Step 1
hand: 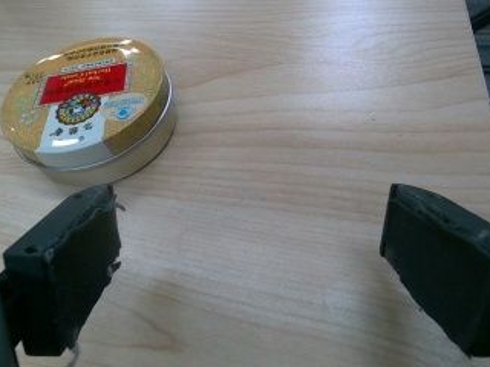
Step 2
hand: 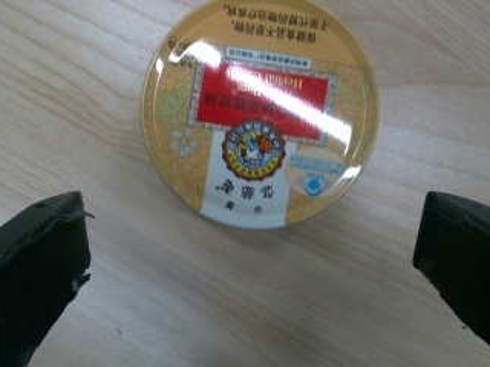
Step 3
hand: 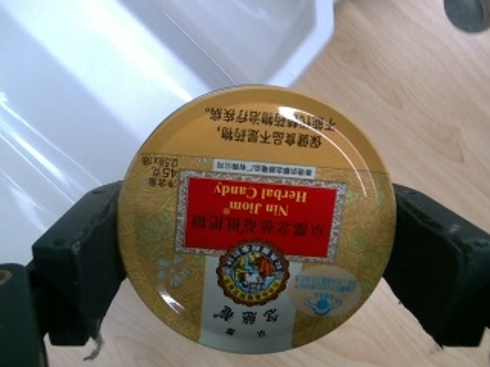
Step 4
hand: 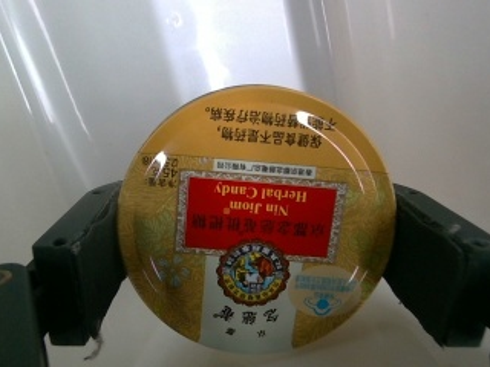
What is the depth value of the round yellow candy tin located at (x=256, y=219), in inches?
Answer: 3.2 inches.
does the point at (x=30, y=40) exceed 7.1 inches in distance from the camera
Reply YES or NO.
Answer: NO.
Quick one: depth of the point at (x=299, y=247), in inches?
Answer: 3.2 inches.
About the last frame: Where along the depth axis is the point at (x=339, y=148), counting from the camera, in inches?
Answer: 3.1 inches.
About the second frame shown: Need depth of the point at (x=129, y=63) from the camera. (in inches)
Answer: 4.6 inches.
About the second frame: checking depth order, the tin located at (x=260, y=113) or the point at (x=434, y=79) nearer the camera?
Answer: The tin located at (x=260, y=113).
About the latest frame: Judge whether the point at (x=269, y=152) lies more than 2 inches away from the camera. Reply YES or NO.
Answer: YES.
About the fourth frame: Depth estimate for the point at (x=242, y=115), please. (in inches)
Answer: 3.0 inches.
